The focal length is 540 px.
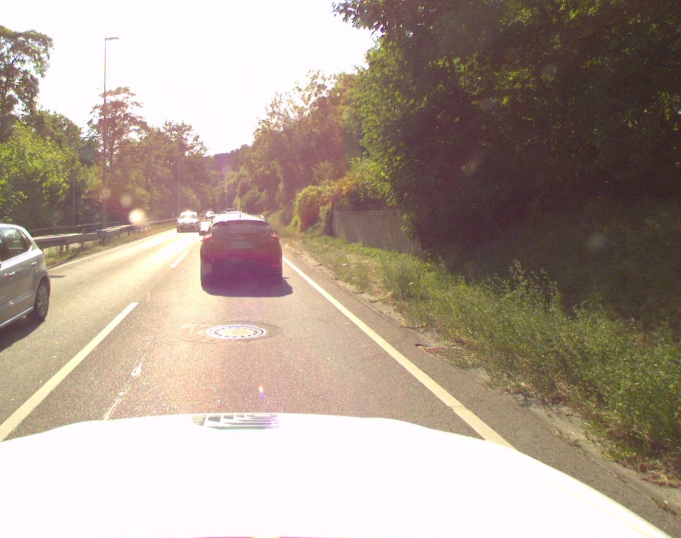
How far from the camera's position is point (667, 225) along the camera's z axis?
8.26 m

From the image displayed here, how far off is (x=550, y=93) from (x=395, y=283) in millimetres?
4891

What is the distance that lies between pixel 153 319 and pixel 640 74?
8285 millimetres

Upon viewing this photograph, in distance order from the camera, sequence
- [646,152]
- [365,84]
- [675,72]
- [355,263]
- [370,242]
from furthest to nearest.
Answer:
1. [370,242]
2. [355,263]
3. [365,84]
4. [646,152]
5. [675,72]

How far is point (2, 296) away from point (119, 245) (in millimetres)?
18973

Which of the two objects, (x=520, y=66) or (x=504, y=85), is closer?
(x=520, y=66)

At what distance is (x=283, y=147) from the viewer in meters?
48.5

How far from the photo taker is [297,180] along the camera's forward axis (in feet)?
159

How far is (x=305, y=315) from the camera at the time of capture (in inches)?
317

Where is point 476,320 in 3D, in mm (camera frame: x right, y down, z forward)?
(1408, 530, 6550)

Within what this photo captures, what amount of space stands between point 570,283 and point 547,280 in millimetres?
452

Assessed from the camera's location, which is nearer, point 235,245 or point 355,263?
point 235,245

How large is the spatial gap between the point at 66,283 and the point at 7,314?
178 cm

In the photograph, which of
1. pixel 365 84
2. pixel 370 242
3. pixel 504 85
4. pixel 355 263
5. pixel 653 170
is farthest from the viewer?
pixel 370 242

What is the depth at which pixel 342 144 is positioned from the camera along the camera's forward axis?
49.6 metres

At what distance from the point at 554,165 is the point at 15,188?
799 inches

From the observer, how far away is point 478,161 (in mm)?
11641

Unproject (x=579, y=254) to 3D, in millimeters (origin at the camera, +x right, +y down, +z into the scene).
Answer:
(3327, -263, 8847)

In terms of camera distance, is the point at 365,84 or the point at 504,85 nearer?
the point at 504,85

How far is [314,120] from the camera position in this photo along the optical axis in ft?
161

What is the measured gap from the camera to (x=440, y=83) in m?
12.4

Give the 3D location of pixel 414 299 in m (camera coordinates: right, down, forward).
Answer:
(1.06, 0.45, 9.10)

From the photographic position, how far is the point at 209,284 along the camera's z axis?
441 inches
